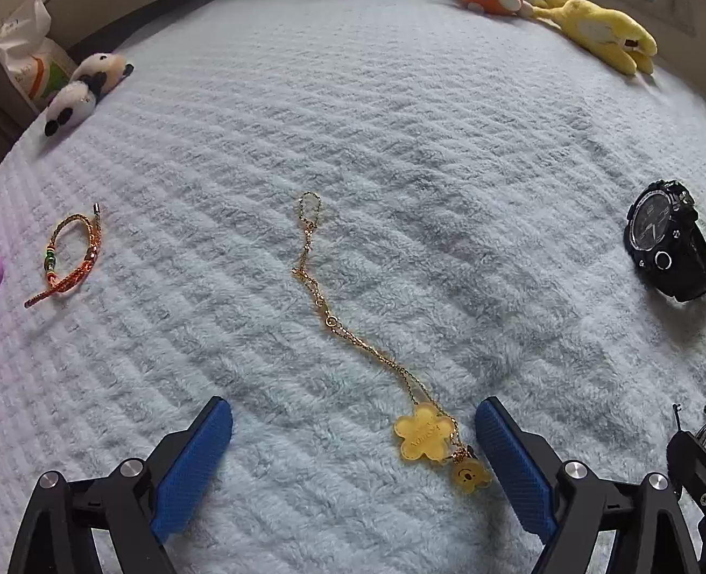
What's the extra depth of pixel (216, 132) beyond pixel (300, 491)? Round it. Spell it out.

nine centimetres

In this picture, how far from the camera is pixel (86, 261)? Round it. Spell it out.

fourteen centimetres

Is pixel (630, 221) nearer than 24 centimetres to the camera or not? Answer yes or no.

yes

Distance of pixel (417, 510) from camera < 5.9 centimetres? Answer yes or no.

no

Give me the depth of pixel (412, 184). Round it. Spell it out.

fifteen centimetres

